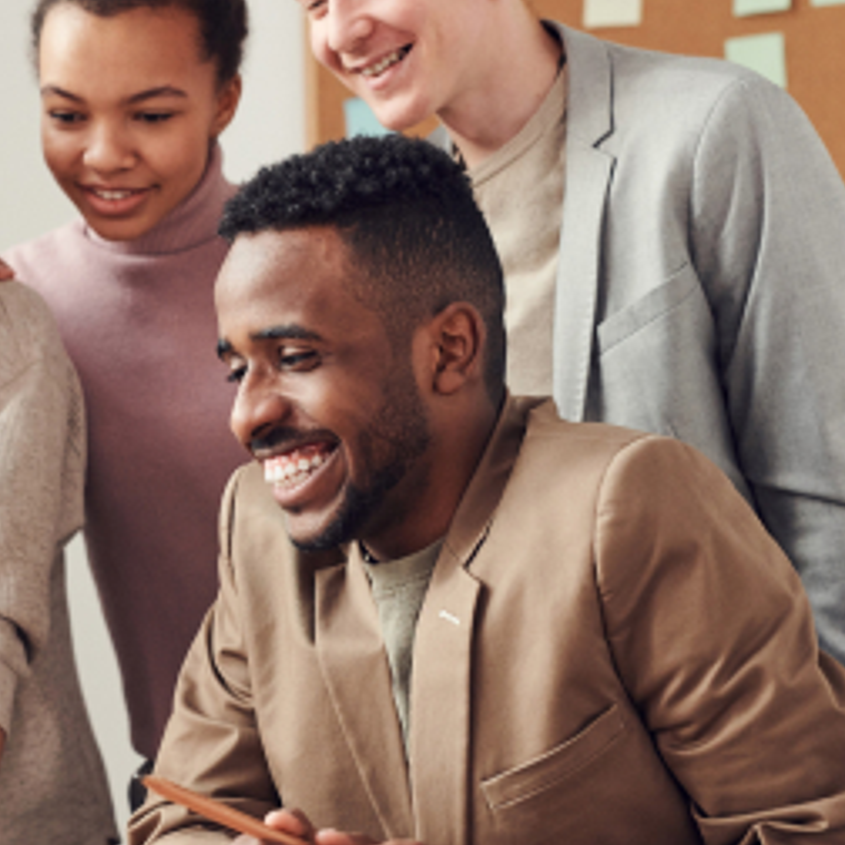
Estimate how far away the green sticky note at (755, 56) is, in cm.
303.7
